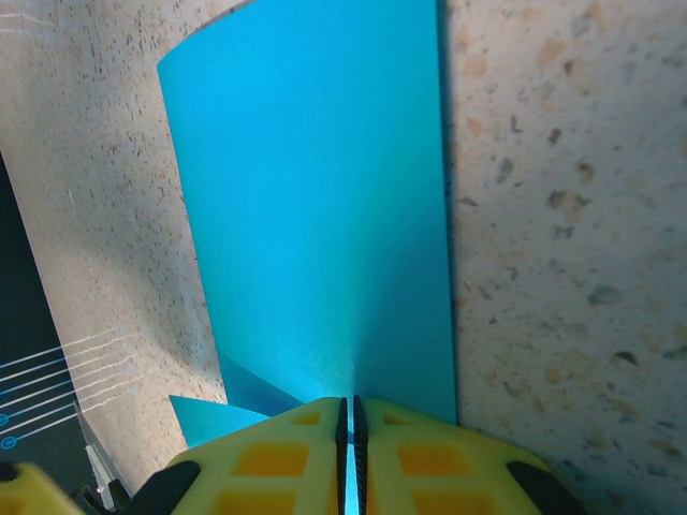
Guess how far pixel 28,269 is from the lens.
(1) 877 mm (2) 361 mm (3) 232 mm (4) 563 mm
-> (4)
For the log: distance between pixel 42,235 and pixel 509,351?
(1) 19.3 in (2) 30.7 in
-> (1)
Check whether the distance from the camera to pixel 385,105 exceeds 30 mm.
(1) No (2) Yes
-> (2)
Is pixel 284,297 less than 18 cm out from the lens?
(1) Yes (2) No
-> (1)
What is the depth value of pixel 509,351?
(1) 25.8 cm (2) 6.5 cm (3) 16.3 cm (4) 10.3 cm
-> (2)
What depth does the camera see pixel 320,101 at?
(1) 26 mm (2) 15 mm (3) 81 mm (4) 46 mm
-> (3)
